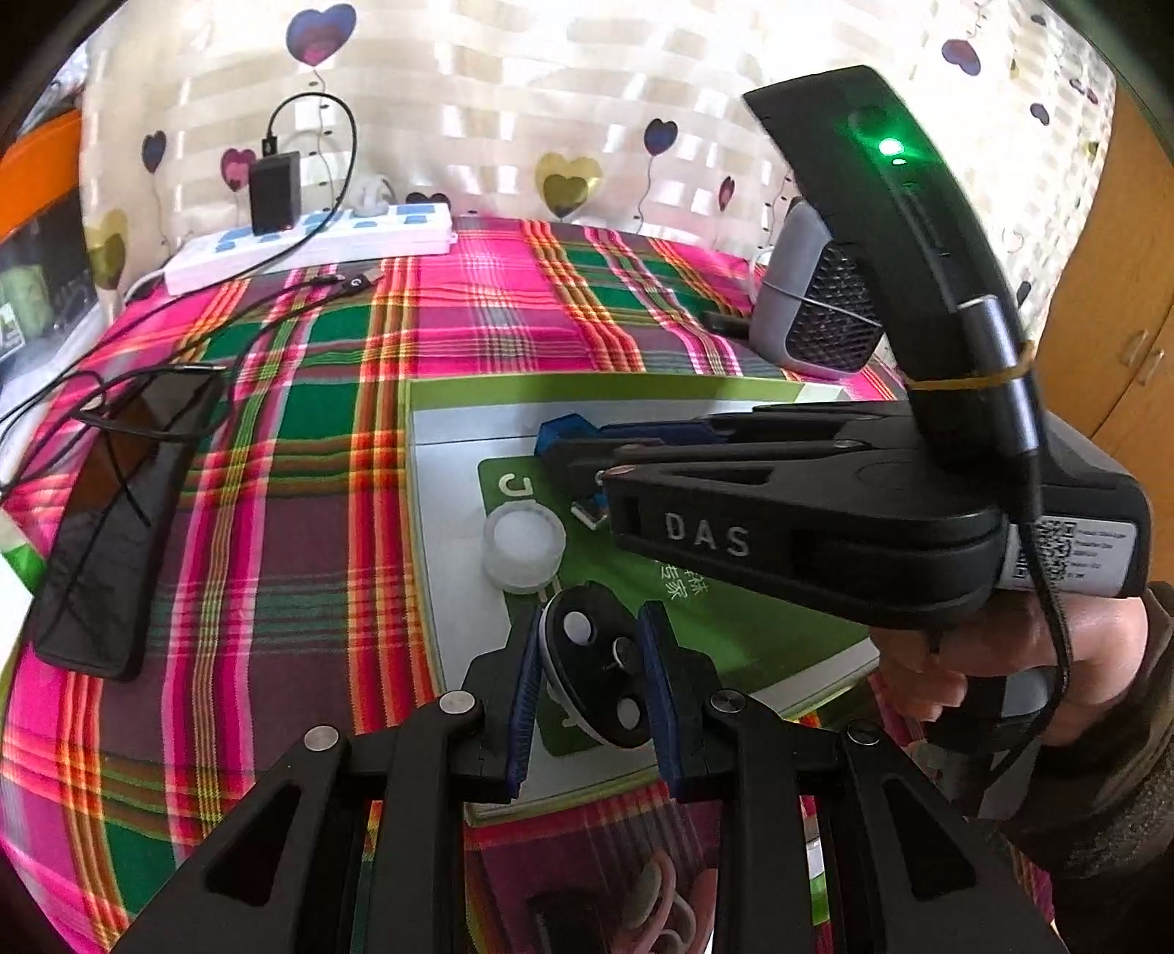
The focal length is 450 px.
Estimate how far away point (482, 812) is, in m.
0.084
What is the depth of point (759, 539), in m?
0.072
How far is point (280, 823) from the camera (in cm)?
4.4
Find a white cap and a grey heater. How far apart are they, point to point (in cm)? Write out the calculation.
White cap: pixel (523, 548), depth ~ 13.9 cm
Grey heater: pixel (813, 323), depth ~ 26.3 cm
Difference across the image ~ 22.0 cm
Depth difference = 26.3 - 13.9 = 12.4 cm
Distance = sqrt(difference across the image**2 + depth difference**2) = sqrt(22.0**2 + 12.4**2) = 25.3 cm
